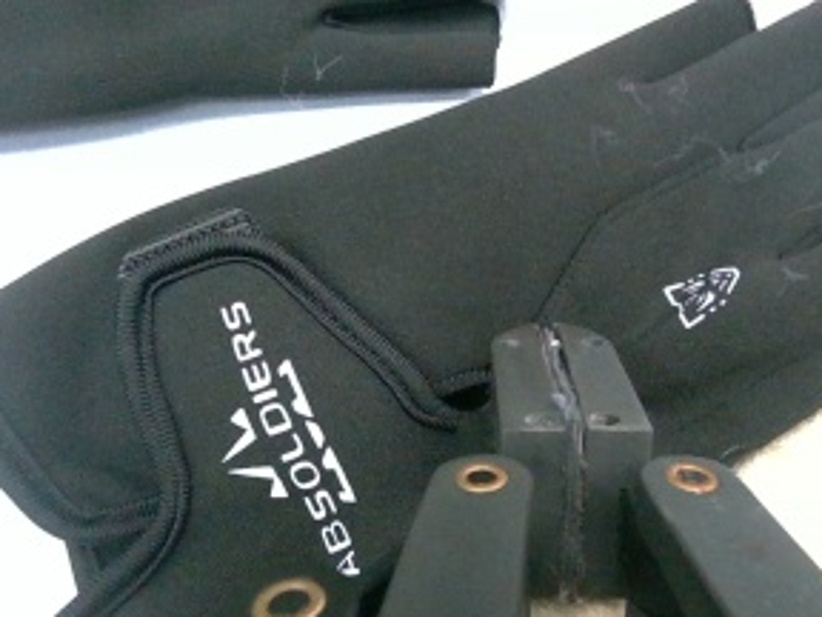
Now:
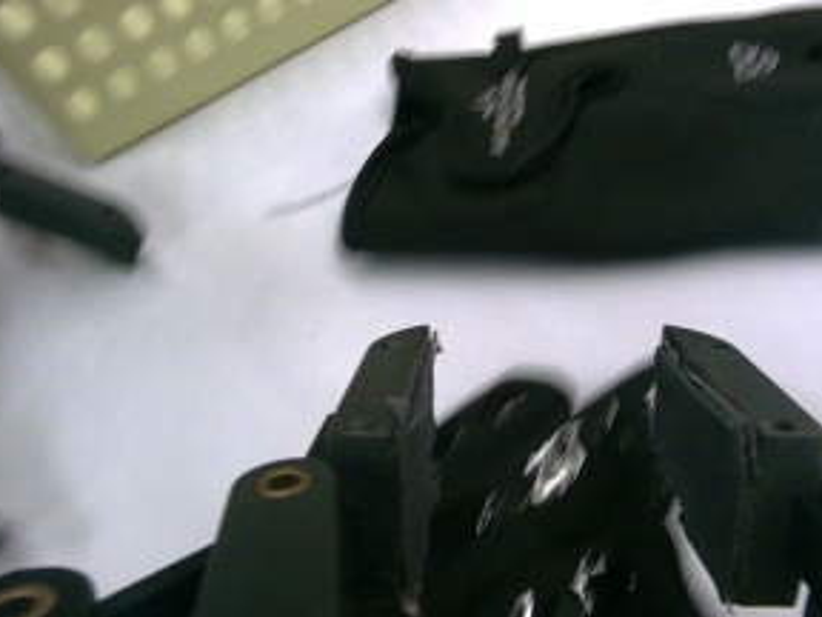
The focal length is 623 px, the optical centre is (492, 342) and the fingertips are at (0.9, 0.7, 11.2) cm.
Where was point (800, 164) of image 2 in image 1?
[265, 3]
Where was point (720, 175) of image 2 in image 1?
[172, 19]
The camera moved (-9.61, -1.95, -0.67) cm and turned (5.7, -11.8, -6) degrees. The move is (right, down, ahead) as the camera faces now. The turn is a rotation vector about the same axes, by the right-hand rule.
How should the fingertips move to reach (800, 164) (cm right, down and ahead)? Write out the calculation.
Same point in image 1: (265, 3)
Lens distortion: small
Without the rotation = (265, 3) rotated by (-5.7, 11.8, 6) degrees = (439, 79)
Shift in x = 439 - 800 = -361 px
Pixels from centre = 439 - 492 = -53 px
Depth = (focal length × move right - pixels from centre × move ahead) / shift = (623 × (-9.61) - (-53) × (-0.67)) / (-361) = (-5987.03 - 35.51) / (-361) = -6022.54 / (-361) = 16.7 cm
Right of the camera = (x - centre x) × depth / focal length = (800 - 492) × 16.7 / 623 = 8.3 cm
Down from the camera = (y - centre y) × depth / focal length = (164 - 342) × 16.7 / 623 = -4.8 cm
From the fingertips = (right, down, depth) - fingertips = (8.3, -4.8, 16.7) - (0.9, 0.7, 11.2) = (7.4, -5.5, 5.5) cm
Between the fingers? no
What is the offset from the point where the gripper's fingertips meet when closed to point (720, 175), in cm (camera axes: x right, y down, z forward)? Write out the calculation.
Same point in image 1: (172, 19)
Lens distortion: small
Without the rotation = (172, 19) rotated by (-5.7, 11.8, 6) degrees = (358, 92)
Shift in x = 358 - 720 = -362 px
Pixels from centre = 358 - 492 = -134 px
Depth = (focal length × move right - pixels from centre × move ahead) / shift = (623 × (-9.61) - (-134) × (-0.67)) / (-362) = (-5987.03 - 89.78) / (-362) = -6076.81 / (-362) = 16.8 cm
Right of the camera = (x - centre x) × depth / focal length = (720 - 492) × 16.8 / 623 = 6.1 cm
Down from the camera = (y - centre y) × depth / focal length = (175 - 342) × 16.8 / 623 = -4.5 cm
From the fingertips = (right, down, depth) - fingertips = (6.1, -4.5, 16.8) - (0.9, 0.7, 11.2) = (5.2, -5.2, 5.6) cm
Between the fingers? no
